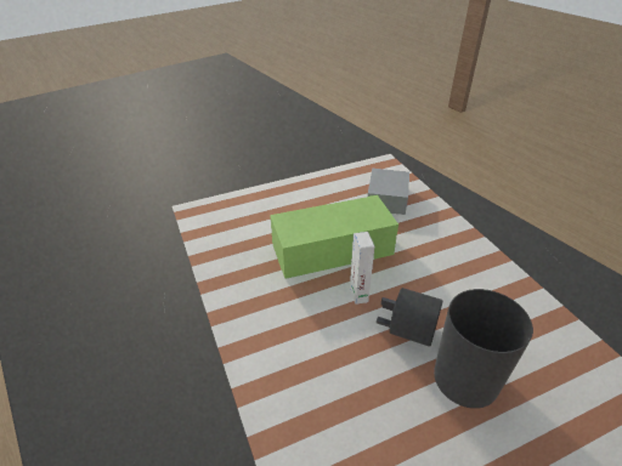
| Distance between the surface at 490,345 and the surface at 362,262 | 14.1 cm |
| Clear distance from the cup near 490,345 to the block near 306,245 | 14.4 cm |
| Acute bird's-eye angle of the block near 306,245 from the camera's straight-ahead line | 73° |
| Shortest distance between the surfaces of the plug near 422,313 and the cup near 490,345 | 1.0 cm |
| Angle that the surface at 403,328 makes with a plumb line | 0° |
